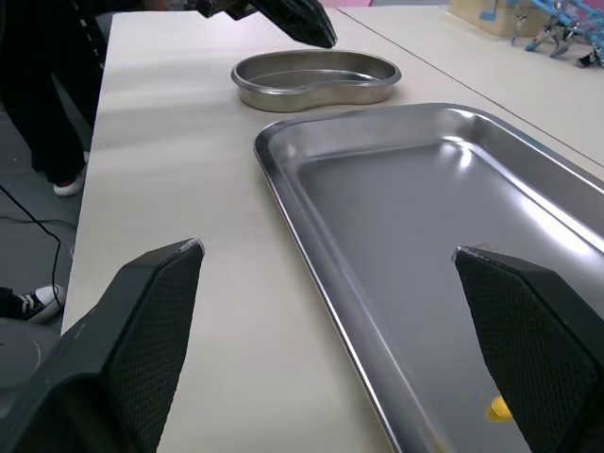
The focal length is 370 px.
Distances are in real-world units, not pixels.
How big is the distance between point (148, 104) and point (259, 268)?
243 mm

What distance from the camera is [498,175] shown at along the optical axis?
28.1 centimetres

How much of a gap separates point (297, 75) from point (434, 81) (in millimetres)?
161

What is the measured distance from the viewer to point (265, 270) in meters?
0.202

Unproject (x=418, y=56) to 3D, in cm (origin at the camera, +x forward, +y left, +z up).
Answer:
(50.0, -15.6, 23.7)

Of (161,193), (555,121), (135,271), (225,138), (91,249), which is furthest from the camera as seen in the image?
(555,121)

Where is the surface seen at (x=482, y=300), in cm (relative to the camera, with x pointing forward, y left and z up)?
(8.9, -4.3, -1.7)

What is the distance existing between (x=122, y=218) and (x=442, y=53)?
48.3cm

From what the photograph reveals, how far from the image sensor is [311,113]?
345 mm

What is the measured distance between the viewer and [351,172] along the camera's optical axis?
0.903ft

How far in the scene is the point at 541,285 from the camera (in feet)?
0.236

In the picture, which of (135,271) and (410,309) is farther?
(410,309)

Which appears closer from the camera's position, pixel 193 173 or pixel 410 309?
pixel 410 309

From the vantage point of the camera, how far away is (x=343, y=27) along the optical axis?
0.601 meters

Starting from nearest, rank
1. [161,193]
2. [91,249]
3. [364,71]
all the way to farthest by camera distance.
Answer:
[91,249] < [161,193] < [364,71]

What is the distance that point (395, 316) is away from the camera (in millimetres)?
181

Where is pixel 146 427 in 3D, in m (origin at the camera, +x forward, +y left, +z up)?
(0.065, 0.028, -0.035)

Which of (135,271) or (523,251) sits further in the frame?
(523,251)

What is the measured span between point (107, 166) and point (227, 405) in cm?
20.8

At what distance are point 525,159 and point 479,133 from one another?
4.9cm

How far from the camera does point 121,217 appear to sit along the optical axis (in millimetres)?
232

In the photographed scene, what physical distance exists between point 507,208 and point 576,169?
0.053 meters

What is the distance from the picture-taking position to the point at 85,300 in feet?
0.607
